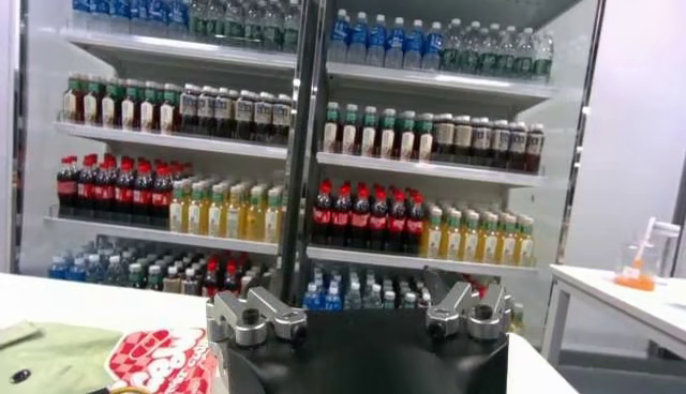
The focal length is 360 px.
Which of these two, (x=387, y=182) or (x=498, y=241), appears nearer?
(x=498, y=241)

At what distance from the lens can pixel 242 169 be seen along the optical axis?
1.575 meters

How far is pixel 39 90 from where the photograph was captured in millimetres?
1269

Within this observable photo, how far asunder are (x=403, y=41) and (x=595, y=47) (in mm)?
662

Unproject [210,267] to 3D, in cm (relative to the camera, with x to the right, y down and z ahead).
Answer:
(-52.0, 25.0, 135.1)

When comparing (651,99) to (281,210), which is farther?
(651,99)

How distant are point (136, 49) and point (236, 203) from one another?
0.679 metres

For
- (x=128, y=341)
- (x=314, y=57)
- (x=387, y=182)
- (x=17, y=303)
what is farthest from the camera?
(x=387, y=182)

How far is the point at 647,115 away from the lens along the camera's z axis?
1861 mm

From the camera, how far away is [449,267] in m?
1.323

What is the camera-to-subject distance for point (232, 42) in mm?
1355

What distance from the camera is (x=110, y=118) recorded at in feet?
4.371

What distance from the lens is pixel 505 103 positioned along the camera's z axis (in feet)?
5.001

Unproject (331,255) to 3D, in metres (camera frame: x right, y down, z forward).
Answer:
(-0.056, 0.198, 1.307)

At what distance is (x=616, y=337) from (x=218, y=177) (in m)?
2.383

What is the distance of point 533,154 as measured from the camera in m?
1.360

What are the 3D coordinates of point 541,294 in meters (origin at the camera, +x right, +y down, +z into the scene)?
(0.727, 0.349, 1.318)

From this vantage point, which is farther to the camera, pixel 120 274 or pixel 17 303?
pixel 120 274

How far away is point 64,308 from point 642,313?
3.777ft

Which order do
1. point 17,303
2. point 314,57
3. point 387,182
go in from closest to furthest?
point 17,303 < point 314,57 < point 387,182

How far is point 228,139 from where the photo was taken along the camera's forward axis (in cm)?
135.0

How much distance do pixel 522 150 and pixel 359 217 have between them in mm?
676

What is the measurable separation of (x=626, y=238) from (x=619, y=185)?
11.52 inches
